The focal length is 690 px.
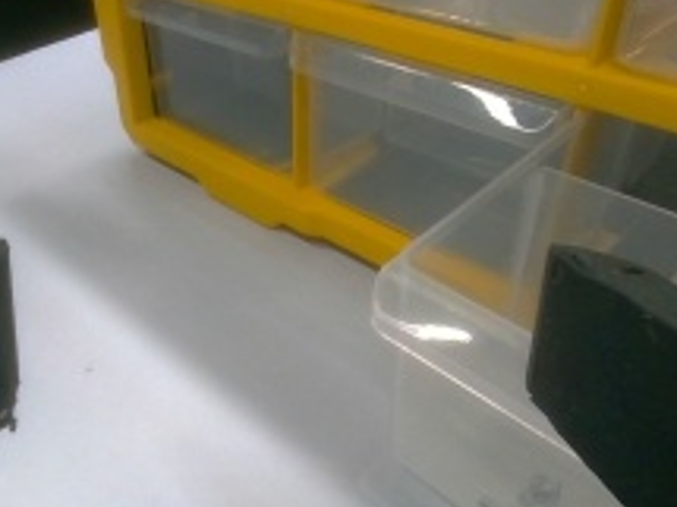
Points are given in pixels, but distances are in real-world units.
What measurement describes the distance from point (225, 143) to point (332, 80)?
106 mm

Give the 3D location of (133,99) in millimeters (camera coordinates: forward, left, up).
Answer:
(382, 119, 90)

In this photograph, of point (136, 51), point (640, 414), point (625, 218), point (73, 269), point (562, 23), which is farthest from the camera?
point (136, 51)

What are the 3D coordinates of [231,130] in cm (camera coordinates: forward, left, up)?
(36.2, 5.8, 6.6)

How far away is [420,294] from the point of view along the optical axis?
164 mm

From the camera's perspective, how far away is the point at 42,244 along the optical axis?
0.333 metres

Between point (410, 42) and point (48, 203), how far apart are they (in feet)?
0.724

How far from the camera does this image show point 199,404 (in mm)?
260

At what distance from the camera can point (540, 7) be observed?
0.755ft

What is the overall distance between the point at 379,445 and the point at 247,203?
0.151 metres

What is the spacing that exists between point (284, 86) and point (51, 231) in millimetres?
144

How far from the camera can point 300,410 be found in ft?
0.861

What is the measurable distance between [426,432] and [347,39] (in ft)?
0.507

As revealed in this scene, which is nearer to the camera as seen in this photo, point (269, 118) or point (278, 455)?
point (278, 455)

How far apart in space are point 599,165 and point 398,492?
0.127m

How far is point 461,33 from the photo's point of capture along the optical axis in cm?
24.8

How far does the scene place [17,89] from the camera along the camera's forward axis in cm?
47.5

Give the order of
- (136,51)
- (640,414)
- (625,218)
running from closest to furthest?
1. (640,414)
2. (625,218)
3. (136,51)

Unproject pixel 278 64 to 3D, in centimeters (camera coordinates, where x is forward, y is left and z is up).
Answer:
(31.4, 2.8, 8.7)

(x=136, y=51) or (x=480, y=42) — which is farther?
(x=136, y=51)

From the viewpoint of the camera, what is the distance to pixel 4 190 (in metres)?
0.371

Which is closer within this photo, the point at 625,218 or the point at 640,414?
the point at 640,414

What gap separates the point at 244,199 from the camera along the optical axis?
0.353m
